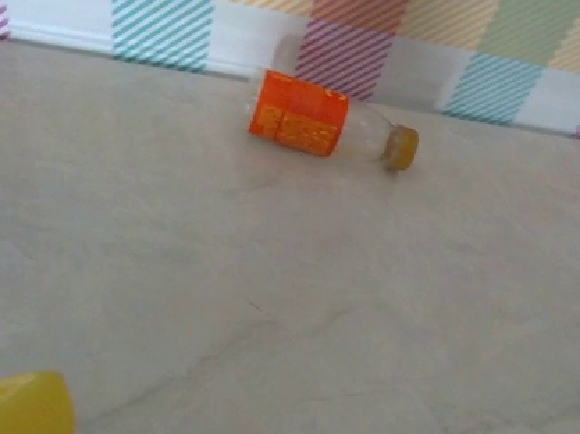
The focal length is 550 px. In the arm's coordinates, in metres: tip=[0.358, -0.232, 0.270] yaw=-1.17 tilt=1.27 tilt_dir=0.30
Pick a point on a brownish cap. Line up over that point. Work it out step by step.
Brownish cap: pixel (401, 146)
Going straight down, the gripper lands: below the image
Gap right in the image ≈ 0.121 m
Gap up in the image ≈ 0.341 m
Image right, in the arm's axes = (cos(yaw), sin(yaw)) = (cos(-1.17), sin(-1.17)) = (0.390, -0.921)
Image up, in the arm's axes = (-sin(yaw), cos(yaw)) = (0.921, 0.390)
Move = gap right * image right + gap up * image up = 0.121 * (0.390, -0.921) + 0.341 * (0.921, 0.390) = (0.361, 0.022) m
Goal = tip + move = (0.358, -0.232) + (0.361, 0.022) = (0.719, -0.210) m
Length of the move = sqrt(0.361^2 + 0.022^2) = 0.362 m
Lined up before moving (within 0.02 m)? 0.362 >= 0.02, so no
